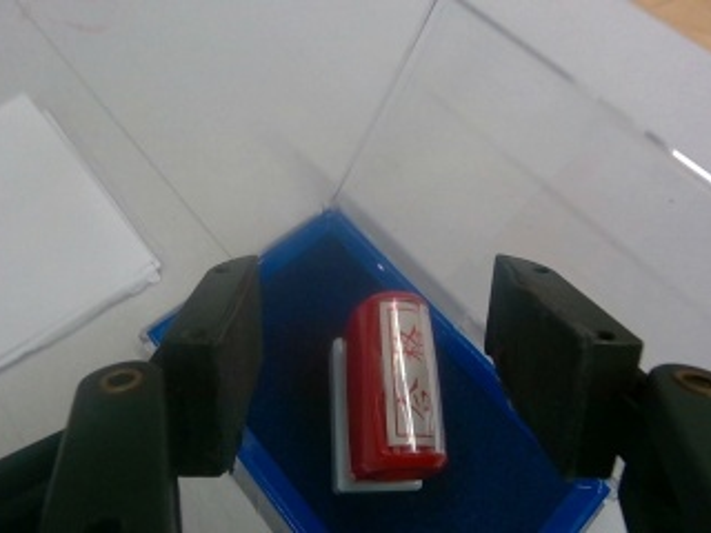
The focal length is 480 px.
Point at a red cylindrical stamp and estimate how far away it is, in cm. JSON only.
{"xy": [394, 394], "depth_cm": 12.1}
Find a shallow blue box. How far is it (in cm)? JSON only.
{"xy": [498, 491], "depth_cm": 14.5}
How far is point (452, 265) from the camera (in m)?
0.20
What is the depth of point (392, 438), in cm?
11.7
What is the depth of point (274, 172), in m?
0.21
